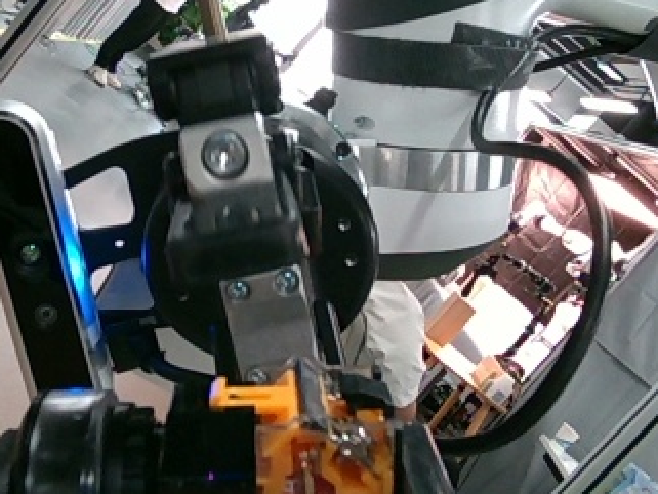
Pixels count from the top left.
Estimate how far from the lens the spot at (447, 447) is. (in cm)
I'd say 30.7 cm.

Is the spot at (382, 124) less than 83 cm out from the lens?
Yes

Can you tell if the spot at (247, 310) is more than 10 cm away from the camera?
Yes

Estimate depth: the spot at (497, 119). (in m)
0.385 m.

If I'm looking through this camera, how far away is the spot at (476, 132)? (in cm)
Roughly 38.2 cm.

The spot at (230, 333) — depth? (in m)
That's 0.216 m.

